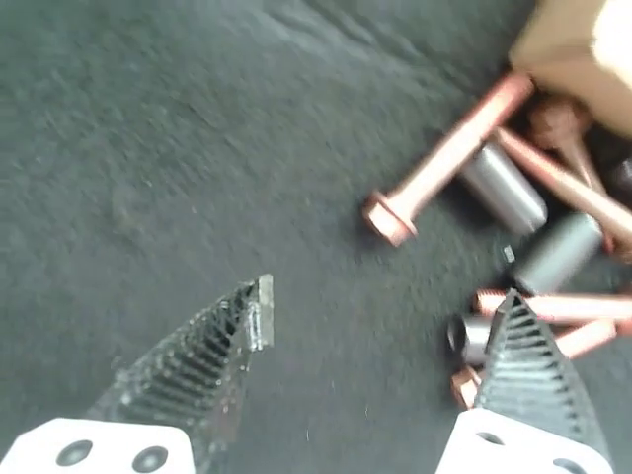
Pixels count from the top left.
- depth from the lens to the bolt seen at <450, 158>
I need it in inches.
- 5.7in.
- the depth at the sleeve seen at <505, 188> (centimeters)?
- 15.0cm.
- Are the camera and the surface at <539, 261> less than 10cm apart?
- No.
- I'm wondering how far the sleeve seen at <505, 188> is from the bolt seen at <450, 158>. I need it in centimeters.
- 2.2cm.
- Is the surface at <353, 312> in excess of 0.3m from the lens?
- No.
